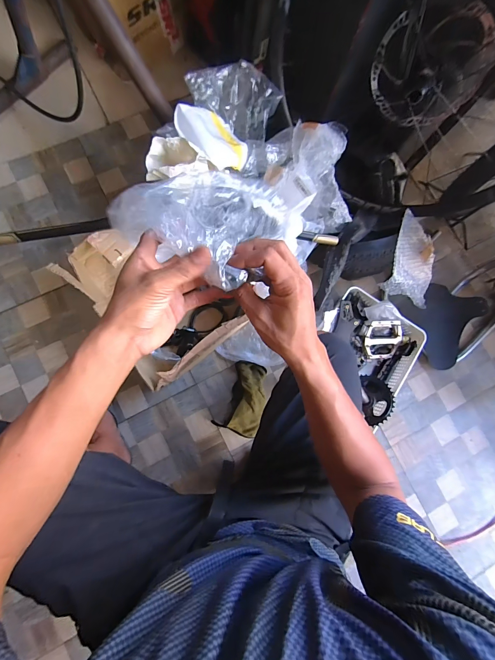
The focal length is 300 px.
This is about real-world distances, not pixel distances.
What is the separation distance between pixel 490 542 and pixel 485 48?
44.07 inches

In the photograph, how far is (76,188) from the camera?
0.852 metres

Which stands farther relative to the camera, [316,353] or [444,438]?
[444,438]

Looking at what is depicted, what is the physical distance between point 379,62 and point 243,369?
71.5 cm

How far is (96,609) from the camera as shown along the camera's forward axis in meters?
0.368

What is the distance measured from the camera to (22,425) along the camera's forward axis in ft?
0.885

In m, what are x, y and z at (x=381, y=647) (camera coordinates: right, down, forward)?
(0.091, 0.215, 0.203)

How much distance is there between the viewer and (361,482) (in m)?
0.377

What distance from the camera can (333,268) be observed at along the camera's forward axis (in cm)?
76.5

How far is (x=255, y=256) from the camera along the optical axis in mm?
302

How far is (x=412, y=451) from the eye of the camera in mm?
818

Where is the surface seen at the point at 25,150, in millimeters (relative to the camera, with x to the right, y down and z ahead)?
(-649, -525, 873)

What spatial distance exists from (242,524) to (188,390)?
1.337 ft

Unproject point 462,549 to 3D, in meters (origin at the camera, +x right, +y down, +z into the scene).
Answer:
(0.574, 0.585, 0.799)

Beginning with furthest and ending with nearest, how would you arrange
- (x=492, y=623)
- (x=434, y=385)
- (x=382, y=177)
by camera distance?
(x=434, y=385) → (x=382, y=177) → (x=492, y=623)

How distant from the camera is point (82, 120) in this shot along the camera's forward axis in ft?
2.889

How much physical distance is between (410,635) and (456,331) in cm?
84.1

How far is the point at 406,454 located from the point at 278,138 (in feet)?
2.853

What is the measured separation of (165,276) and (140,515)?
1.108 feet

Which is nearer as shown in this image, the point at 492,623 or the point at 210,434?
the point at 492,623

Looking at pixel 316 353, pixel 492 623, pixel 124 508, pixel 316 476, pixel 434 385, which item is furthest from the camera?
pixel 434 385

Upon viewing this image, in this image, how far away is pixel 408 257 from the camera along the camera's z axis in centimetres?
75.4
